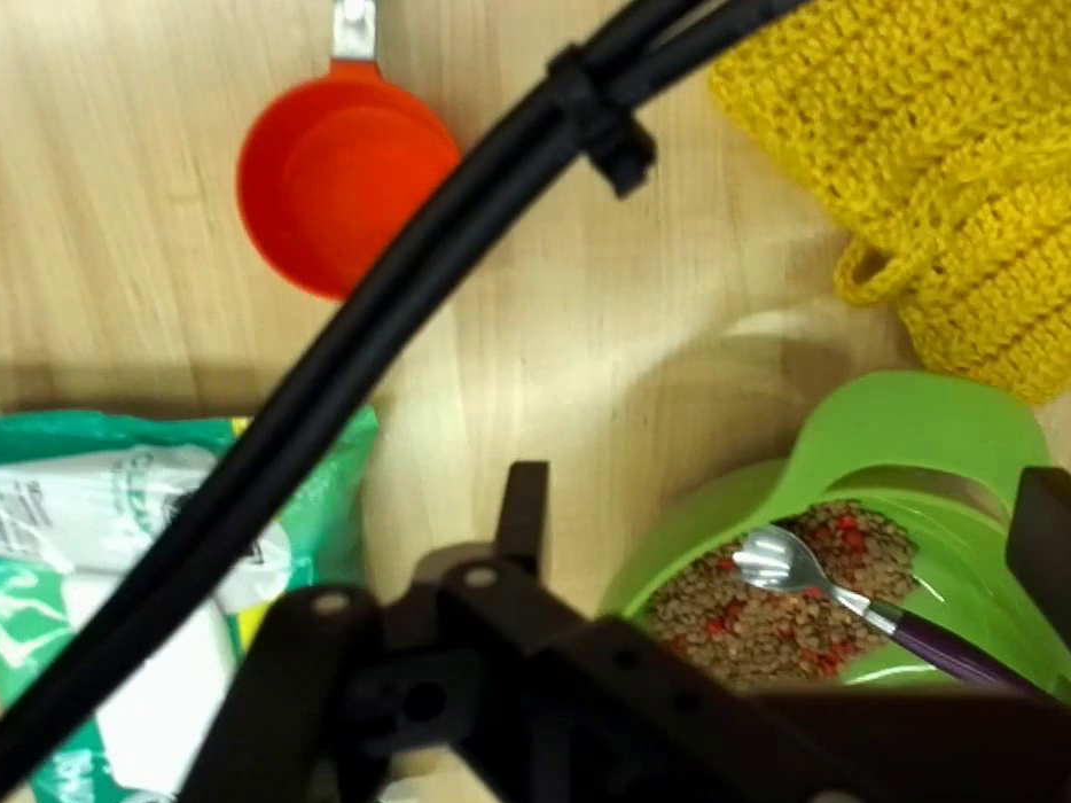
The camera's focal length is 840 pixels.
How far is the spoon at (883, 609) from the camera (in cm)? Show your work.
Actual span ≈ 12.9 cm
Edges: (742, 545), (1006, 665)
Span in pixels = sqrt((1006 - 742)^2 + (665 - 545)^2) = 290 px
Depth = focal length * actual span / span in pixels = 840 * 12.9 / 290 = 37.4 cm
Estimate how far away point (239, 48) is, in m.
0.290
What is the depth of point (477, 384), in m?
0.343
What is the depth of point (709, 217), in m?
0.320
